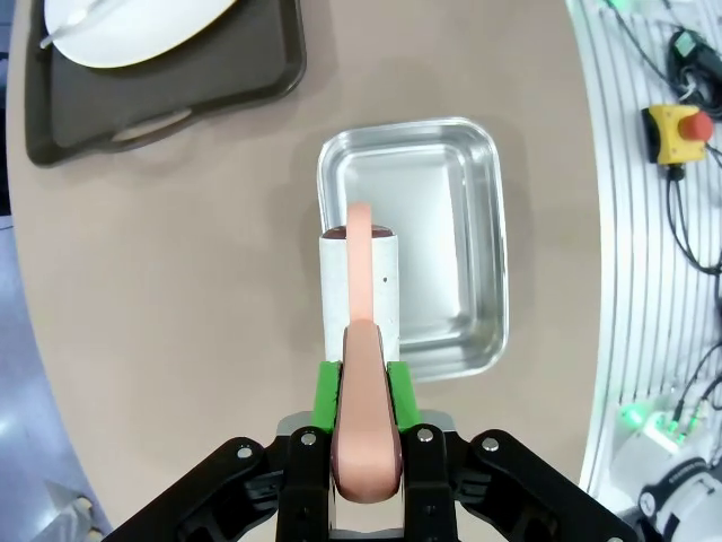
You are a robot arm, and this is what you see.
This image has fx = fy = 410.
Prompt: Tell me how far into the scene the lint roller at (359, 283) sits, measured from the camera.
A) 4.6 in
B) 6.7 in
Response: B

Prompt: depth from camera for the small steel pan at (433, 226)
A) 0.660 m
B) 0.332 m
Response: B

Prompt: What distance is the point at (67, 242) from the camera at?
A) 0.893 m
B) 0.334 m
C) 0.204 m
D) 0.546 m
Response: B

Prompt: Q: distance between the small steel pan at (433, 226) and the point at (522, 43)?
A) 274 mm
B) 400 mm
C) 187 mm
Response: C

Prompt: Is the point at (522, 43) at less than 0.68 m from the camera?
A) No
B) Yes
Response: B

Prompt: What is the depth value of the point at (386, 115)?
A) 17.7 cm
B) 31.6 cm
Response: B

